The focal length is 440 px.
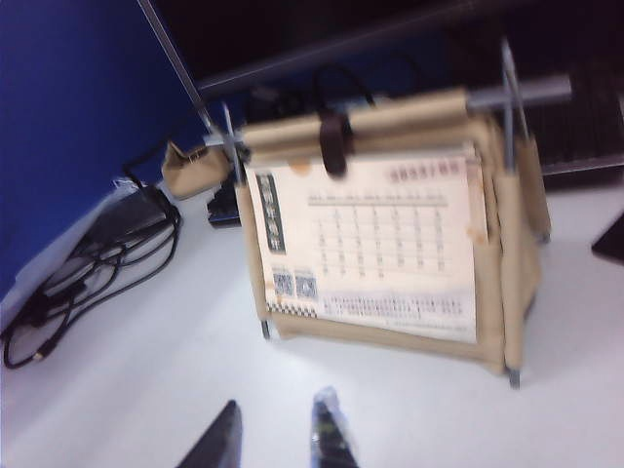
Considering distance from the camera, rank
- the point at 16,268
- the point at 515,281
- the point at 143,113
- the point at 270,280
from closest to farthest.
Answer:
the point at 515,281 → the point at 270,280 → the point at 16,268 → the point at 143,113

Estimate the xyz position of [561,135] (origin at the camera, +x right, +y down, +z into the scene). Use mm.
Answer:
(205, -82, 376)

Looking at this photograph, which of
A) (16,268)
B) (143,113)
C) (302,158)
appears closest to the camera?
(302,158)

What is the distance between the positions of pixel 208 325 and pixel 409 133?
260mm

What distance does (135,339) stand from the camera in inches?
16.94

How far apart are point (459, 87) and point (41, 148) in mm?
557

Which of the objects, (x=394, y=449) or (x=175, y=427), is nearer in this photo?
(x=394, y=449)

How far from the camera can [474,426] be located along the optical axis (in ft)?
0.817

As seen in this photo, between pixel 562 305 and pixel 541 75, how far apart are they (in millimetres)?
295

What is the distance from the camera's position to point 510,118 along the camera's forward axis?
222 mm

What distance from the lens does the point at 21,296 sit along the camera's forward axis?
0.534 metres

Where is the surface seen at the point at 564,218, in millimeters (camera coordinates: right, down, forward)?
(194, -11, 351)

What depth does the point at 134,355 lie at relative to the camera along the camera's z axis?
1.349ft

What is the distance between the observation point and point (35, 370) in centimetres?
45.0

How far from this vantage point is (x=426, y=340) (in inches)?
11.45

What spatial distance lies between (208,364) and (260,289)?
0.080 metres

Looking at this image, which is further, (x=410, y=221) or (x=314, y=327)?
(x=314, y=327)

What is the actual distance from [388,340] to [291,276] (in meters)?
0.084

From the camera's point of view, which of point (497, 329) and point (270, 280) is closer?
point (497, 329)

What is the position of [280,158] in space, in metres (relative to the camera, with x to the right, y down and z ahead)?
(-0.026, -0.052, 0.308)

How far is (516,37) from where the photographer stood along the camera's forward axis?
501mm

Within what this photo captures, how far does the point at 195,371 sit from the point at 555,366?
26.3 centimetres

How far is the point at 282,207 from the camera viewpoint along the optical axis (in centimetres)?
31.7
